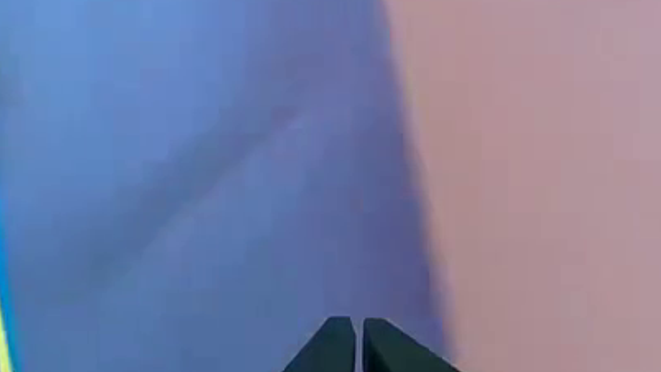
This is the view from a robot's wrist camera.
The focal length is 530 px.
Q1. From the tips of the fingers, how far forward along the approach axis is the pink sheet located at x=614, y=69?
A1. 6.6 inches along the approach axis.

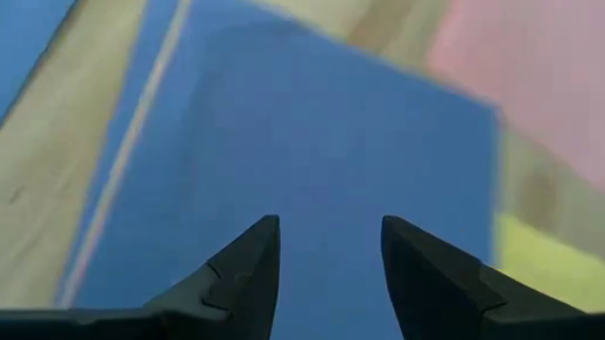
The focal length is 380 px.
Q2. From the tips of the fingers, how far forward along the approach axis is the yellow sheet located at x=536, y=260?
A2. 5.0 inches along the approach axis.

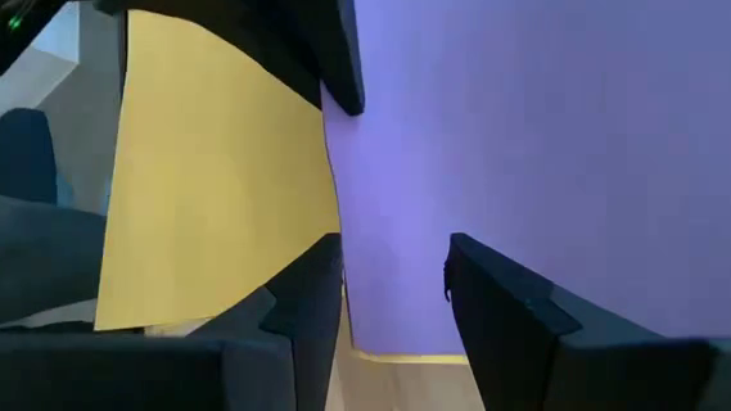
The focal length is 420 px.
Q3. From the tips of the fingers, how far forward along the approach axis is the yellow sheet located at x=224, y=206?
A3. 4.7 inches along the approach axis.

